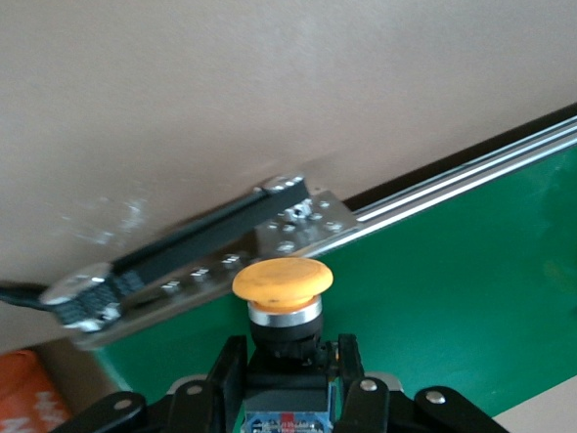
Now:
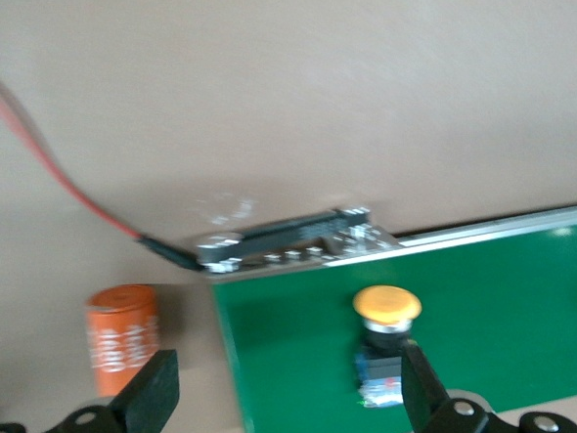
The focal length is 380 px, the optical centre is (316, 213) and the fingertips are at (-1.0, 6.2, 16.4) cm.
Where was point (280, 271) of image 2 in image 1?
[185, 306]
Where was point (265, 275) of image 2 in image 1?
[165, 317]
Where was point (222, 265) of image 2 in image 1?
[95, 318]
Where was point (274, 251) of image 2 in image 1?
[175, 275]
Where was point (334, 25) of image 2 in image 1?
out of view
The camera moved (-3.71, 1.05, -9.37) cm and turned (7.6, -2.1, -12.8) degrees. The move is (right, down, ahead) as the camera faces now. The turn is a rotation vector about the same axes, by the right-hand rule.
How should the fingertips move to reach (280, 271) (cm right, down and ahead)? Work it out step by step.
Same point in image 1: (185, 306)
Lens distortion: small
Without the rotation = (185, 306) rotated by (-7.6, 2.1, 12.8) degrees = (172, 328)
Parallax in x = 172 − 280 = -108 px
Pixels from centre = 172 − 316 = -144 px
Depth = (focal length × move right − pixels from centre × move ahead) / parallax = (380 × (-3.71) − (-144) × (-9.37)) / (-108) = (-1409.8 − 1349.28) / (-108) = -2759.08 / (-108) = 25.5 cm
Right of the camera = (x − centre x) × depth / focal length = (280 − 316) × 25.5 / 380 = -2.4 cm
Down from the camera = (y − centre y) × depth / focal length = (271 − 213) × 25.5 / 380 = 3.9 cm
From the fingertips = (right, down, depth) − fingertips = (-2.4, 3.9, 25.5) − (-1.0, 6.2, 16.4) = (-1.4, -2.3, 9.1) cm
Is that point where the fingertips would close? no
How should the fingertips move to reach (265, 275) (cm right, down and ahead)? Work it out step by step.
Same point in image 1: (165, 317)
Lens distortion: small
Without the rotation = (165, 317) rotated by (-7.6, 2.1, 12.8) degrees = (150, 335)
Parallax in x = 150 − 265 = -115 px
Pixels from centre = 150 − 316 = -166 px
Depth = (focal length × move right − pixels from centre × move ahead) / parallax = (380 × (-3.71) − (-166) × (-9.37)) / (-115) = (-1409.8 − 1555.42) / (-115) = -2965.22 / (-115) = 25.8 cm
Right of the camera = (x − centre x) × depth / focal length = (265 − 316) × 25.8 / 380 = -3.5 cm
Down from the camera = (y − centre y) × depth / focal length = (275 − 213) × 25.8 / 380 = 4.2 cm
From the fingertips = (right, down, depth) − fingertips = (-3.5, 4.2, 25.8) − (-1.0, 6.2, 16.4) = (-2.5, -2.0, 9.4) cm
Is that point where the fingertips would close? no
